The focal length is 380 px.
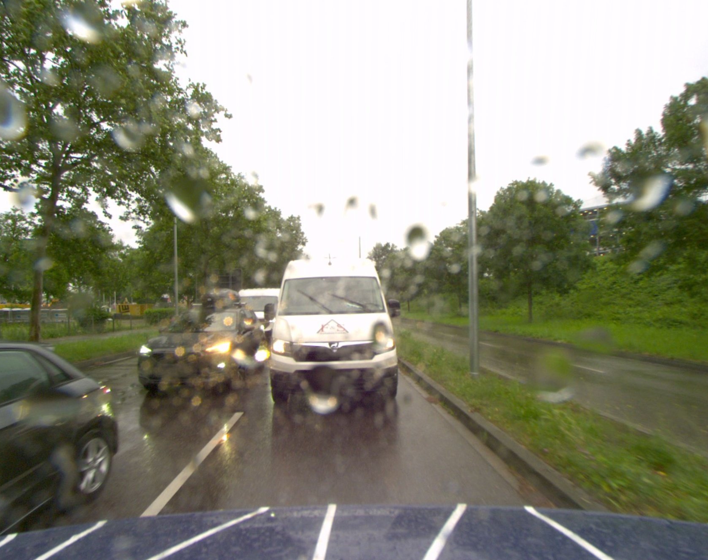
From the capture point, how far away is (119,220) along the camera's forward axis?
15.5m

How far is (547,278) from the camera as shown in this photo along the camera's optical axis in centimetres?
2566

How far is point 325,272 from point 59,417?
204 inches

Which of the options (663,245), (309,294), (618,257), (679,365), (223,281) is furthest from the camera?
(223,281)

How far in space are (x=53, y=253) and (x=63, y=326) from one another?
1596 centimetres

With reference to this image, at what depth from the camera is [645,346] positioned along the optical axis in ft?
43.6

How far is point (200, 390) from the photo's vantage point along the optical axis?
6391 millimetres

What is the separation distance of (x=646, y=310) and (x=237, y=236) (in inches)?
993

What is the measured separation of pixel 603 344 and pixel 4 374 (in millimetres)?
17229

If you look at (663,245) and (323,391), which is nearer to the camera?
(323,391)

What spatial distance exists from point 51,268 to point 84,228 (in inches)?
147

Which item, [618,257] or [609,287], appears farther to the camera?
[609,287]

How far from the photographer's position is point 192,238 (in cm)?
2537

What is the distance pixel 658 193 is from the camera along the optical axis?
488 inches

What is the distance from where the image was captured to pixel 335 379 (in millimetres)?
5177

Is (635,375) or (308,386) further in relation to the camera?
(635,375)

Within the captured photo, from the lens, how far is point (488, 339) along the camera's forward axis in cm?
2048

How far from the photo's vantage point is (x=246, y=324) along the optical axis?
8.90 metres

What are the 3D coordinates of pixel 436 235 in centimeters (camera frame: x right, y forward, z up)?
(902, 4419, 480)

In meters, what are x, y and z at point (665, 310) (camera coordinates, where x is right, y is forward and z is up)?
(14.95, 19.42, -1.54)

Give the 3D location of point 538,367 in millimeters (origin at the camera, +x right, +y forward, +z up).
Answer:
(5144, 10976, -2496)

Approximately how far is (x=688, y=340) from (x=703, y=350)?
4.48m

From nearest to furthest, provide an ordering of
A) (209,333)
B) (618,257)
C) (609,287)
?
1. (209,333)
2. (618,257)
3. (609,287)
